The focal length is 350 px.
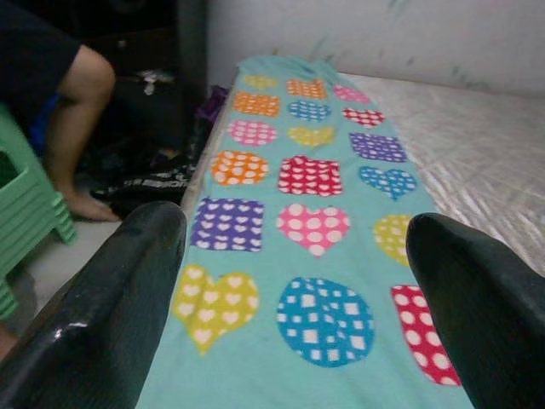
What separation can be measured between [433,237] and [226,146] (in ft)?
2.345

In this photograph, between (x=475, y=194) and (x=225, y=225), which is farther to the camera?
(x=475, y=194)

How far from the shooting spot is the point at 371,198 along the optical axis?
68.8cm

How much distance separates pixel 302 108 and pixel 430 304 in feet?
3.088

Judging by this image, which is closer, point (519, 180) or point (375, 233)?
point (375, 233)

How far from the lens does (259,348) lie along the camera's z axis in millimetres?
421

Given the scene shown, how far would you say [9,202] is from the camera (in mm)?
823

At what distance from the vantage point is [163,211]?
9.1 centimetres

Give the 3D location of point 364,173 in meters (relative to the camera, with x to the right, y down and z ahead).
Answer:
(0.195, -0.069, 0.762)

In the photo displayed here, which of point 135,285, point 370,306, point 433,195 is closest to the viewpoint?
point 135,285

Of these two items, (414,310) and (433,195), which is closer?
(414,310)

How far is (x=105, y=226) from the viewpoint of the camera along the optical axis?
114.7 centimetres

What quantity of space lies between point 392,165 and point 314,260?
0.379m

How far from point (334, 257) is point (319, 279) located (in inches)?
2.10

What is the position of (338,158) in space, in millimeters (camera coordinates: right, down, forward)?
(144, -108, 801)

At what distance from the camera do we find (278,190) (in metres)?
0.680

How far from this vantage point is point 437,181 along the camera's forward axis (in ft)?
2.551

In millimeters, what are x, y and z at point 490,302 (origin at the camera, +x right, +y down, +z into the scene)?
(41, 19, 66)

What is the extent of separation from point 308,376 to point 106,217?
0.929m

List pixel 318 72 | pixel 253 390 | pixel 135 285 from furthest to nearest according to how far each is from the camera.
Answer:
1. pixel 318 72
2. pixel 253 390
3. pixel 135 285

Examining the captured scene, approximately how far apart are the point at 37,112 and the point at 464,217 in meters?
0.974

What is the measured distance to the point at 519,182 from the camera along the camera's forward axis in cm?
81.8

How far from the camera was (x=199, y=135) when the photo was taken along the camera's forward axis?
42.17 inches
